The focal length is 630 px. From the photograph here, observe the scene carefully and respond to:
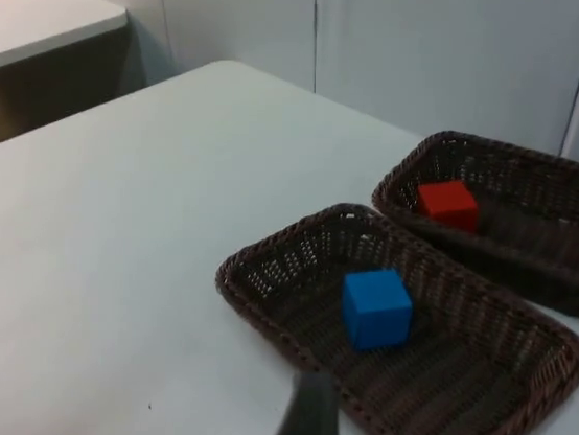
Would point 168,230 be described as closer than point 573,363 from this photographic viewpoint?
No

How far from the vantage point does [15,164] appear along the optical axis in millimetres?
874

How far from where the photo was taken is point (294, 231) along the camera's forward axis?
637 mm

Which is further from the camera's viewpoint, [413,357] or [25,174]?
[25,174]

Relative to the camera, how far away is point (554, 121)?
76.1 centimetres

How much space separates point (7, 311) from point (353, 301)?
354mm

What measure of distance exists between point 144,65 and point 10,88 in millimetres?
319

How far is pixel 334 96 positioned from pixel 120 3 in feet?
1.915

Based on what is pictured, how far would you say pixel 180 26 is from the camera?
1215 millimetres

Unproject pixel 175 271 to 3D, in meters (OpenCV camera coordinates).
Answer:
(-0.124, 0.059, 0.689)

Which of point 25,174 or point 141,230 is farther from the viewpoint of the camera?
point 25,174

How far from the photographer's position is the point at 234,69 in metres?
1.114

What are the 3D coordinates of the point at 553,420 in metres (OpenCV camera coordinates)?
(0.218, 0.168, 0.529)

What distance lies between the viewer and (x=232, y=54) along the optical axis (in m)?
1.142

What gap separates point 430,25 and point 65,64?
928 mm

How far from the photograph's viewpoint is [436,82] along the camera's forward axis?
0.854 meters

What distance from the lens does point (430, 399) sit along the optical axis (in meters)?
0.529
